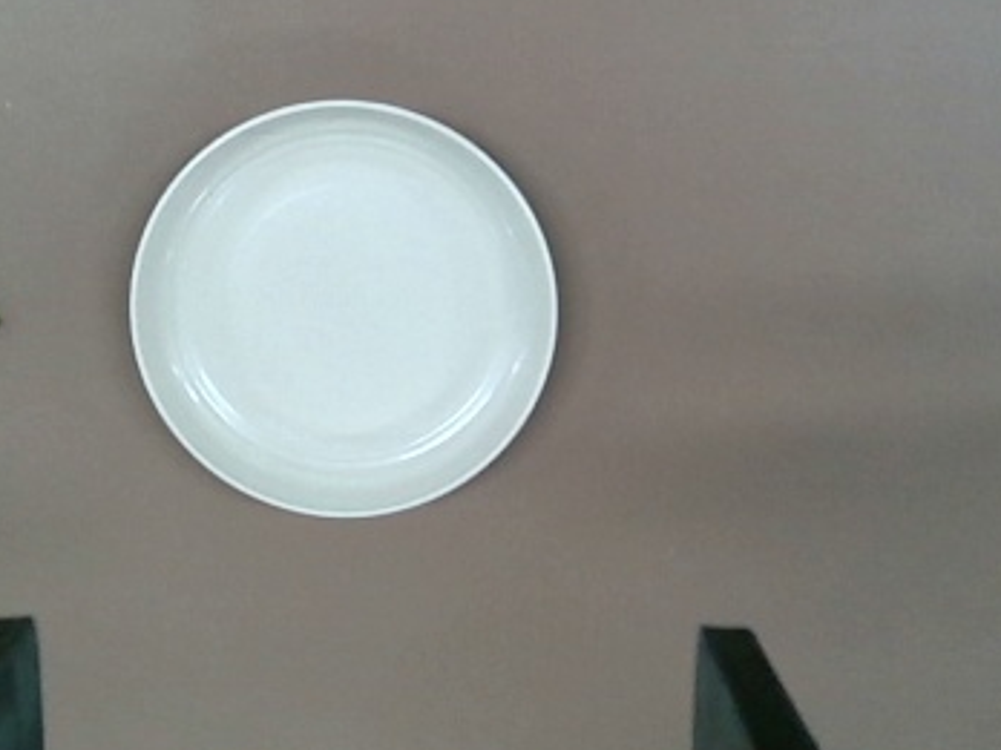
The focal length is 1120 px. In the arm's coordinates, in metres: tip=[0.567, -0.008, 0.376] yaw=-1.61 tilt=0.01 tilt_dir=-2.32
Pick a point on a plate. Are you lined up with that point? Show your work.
Plate: at (343, 291)
Where the gripper would land: (414, 275)
Gap right in the picture: about -0.034 m
Gap up in the picture: about -0.008 m
Picture right, in the arm's axes = (cos(yaw), sin(yaw)) = (cos(-1.61), sin(-1.61)) = (-0.039, -0.999)
Picture up, in the arm's axes = (-sin(yaw), cos(yaw)) = (0.999, -0.039)
Move = gap right * picture right + gap up * picture up = -0.034 * (-0.039, -0.999) + (-0.008) * (0.999, -0.039) = (-0.007, 0.034) m
Target = tip + move = (0.567, -0.008) + (-0.007, 0.034) = (0.560, 0.026) m
Distance to move = sqrt((-0.007)^2 + 0.034^2) = 0.035 m
Lined up (within 0.02 m)? 0.035 >= 0.02, so no
